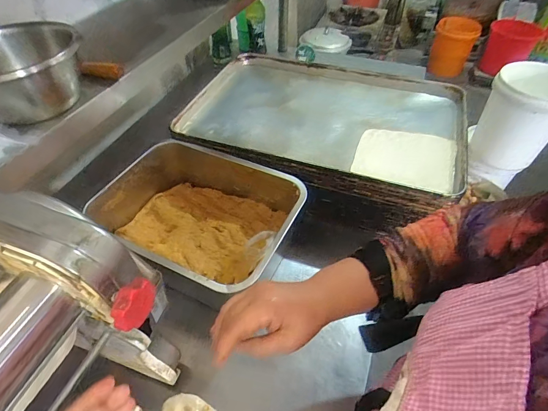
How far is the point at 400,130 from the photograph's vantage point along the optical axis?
0.78 m

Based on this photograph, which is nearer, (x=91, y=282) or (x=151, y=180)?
(x=91, y=282)

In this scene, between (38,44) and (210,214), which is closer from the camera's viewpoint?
(38,44)

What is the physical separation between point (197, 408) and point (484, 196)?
1.55 meters

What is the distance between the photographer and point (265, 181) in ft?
2.21

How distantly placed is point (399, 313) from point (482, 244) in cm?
11.0

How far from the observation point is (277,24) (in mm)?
1292

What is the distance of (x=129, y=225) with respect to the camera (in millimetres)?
695

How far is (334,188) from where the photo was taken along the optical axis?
67.7 centimetres

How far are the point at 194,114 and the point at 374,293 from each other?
59.3 centimetres

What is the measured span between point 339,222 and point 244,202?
0.683 feet

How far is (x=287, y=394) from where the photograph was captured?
543mm

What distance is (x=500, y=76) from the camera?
1450 mm

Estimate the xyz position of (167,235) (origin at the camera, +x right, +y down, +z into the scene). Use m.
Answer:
(-0.212, 0.059, 0.687)

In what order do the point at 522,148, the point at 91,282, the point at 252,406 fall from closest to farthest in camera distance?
the point at 91,282 < the point at 252,406 < the point at 522,148

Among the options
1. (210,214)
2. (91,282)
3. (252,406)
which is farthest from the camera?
(210,214)

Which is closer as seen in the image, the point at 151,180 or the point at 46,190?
the point at 151,180

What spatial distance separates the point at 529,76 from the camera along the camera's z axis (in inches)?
57.83

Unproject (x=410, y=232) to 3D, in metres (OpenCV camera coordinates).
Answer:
(0.158, 0.032, 0.400)

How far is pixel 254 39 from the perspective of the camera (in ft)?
4.13

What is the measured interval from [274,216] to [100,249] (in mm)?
438

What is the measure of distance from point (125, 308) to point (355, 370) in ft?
1.37

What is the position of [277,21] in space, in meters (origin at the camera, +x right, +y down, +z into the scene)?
(0.012, -0.682, 1.274)
